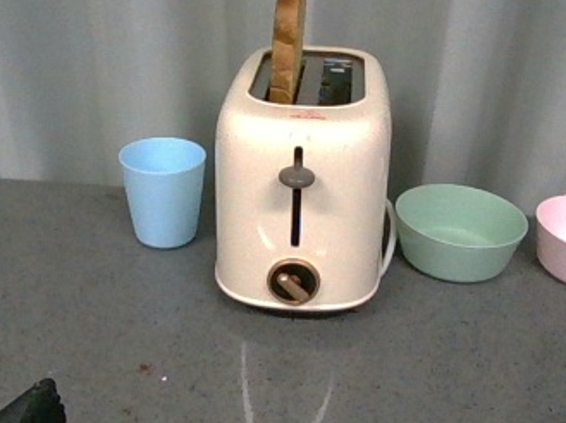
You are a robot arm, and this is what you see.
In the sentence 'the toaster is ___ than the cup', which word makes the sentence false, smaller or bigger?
smaller
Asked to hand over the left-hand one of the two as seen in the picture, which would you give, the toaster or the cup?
the cup
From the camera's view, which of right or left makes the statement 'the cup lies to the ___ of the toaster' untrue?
right
